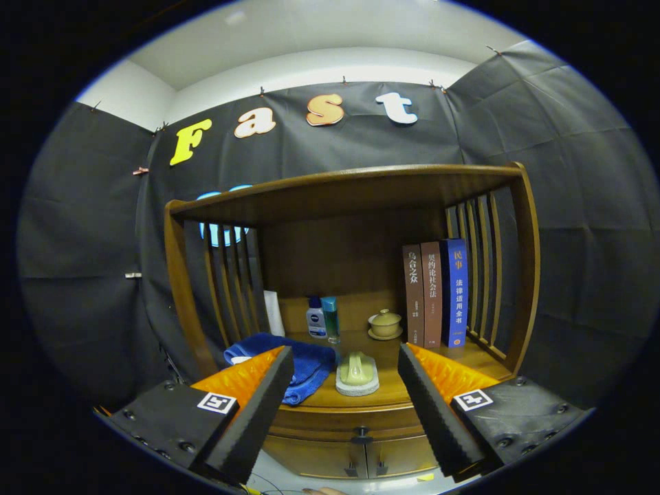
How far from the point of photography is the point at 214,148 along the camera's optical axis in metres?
0.981

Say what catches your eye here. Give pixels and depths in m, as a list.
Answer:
- shut wooden drawer [340,421]: 0.250 m
- blue towel [306,364]: 0.343 m
- countertop [395,393]: 0.280 m

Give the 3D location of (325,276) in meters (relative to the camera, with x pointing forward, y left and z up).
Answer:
(0.612, 0.013, -0.089)

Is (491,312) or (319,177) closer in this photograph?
(319,177)

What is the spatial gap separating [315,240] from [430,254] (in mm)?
314

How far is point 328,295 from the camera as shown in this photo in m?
0.609

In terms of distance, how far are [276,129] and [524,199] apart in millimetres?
1098

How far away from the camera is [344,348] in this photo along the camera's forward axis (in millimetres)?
485

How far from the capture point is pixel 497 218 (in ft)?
1.058

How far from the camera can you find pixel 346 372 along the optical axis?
32.3 centimetres

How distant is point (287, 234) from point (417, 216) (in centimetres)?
36.5

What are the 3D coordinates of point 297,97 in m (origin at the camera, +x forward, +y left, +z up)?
(0.974, 0.200, 0.961)

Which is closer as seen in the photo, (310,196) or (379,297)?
(310,196)

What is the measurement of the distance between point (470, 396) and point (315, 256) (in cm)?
57.1

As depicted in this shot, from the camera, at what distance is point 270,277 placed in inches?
25.06

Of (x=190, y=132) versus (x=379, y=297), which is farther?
(x=190, y=132)

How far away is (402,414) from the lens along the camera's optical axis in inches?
9.22

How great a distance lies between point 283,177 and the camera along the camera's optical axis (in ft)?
3.084
